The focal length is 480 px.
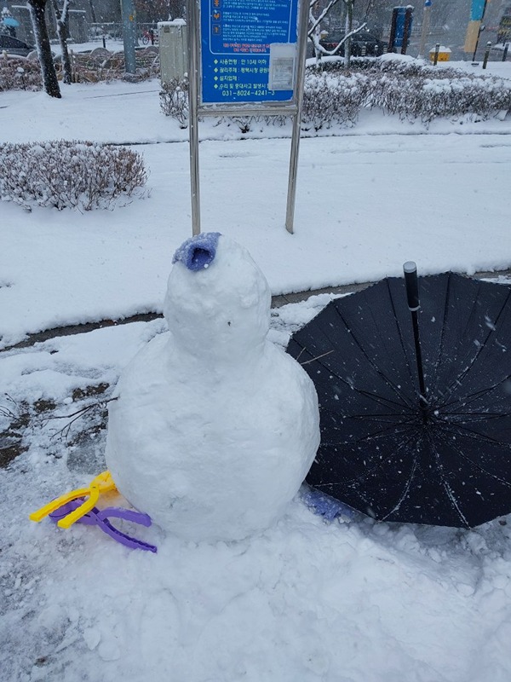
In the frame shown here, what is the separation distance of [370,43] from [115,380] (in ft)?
73.8

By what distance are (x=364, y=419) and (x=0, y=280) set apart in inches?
140

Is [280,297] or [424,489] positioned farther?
[280,297]

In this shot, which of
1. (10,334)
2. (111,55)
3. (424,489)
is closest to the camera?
(424,489)

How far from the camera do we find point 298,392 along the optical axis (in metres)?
1.98

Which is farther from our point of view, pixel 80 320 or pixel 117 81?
pixel 117 81

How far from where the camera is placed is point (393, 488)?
1.96 metres

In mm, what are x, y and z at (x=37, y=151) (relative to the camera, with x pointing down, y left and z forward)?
(-2490, 2870, 6312)

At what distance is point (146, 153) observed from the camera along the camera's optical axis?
790 centimetres

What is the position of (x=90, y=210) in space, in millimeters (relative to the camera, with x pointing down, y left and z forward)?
(-1488, 1888, 5504)

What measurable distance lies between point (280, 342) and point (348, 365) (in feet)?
3.87

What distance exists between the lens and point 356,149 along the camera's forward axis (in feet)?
27.5

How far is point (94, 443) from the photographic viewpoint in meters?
2.80

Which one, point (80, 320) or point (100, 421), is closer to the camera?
point (100, 421)

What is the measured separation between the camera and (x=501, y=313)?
2.40m

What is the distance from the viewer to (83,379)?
327 centimetres

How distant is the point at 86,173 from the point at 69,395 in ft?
10.9

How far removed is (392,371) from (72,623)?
1.79m

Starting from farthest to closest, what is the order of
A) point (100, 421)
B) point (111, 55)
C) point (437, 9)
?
point (437, 9), point (111, 55), point (100, 421)

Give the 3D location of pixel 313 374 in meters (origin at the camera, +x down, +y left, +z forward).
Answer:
(0.17, -0.30, 2.46)

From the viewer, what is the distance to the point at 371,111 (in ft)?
34.3

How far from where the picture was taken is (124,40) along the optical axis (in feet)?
51.6

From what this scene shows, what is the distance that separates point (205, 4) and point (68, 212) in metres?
2.64
